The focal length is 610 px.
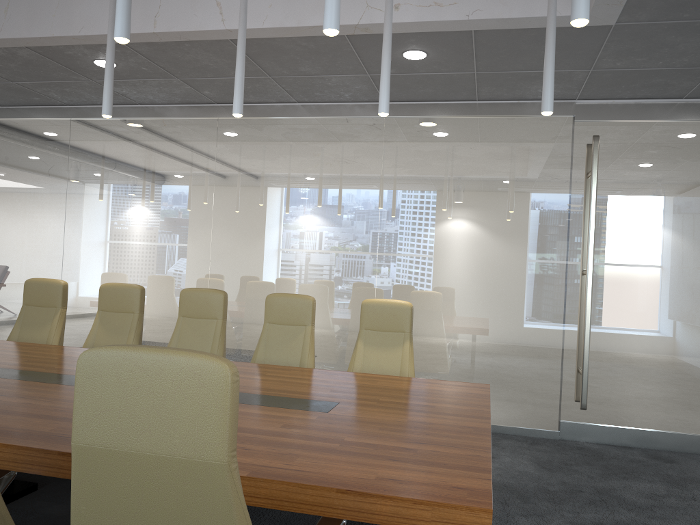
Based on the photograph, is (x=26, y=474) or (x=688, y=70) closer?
(x=26, y=474)

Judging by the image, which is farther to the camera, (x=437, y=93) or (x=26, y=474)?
(x=437, y=93)

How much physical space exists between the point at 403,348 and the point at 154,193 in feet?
13.2

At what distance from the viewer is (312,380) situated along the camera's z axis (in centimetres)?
397

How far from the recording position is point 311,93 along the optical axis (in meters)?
6.53

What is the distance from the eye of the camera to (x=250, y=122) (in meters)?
7.08

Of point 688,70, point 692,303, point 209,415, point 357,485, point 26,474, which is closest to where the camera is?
point 209,415

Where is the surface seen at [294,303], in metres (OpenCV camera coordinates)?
(-0.46, 0.34, 5.05)

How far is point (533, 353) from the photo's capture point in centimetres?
632

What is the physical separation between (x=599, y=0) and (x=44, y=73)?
5.34 metres

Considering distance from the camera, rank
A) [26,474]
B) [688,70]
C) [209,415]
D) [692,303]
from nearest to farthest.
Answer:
[209,415] → [26,474] → [688,70] → [692,303]

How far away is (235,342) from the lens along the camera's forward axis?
7.06m

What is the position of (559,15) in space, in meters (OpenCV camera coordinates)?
(1.47, -1.74, 4.26)

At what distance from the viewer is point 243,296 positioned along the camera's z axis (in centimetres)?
705

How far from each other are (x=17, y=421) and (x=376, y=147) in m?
4.88

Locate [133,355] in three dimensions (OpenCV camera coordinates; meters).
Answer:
(-0.54, 0.23, 1.52)

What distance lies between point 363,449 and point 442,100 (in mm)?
4826

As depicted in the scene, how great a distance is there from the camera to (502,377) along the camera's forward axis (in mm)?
6384

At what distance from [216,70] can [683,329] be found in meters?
5.27

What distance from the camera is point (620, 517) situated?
13.9ft

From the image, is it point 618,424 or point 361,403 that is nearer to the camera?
point 361,403

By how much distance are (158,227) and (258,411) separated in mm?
4807

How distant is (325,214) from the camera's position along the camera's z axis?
6.86 metres
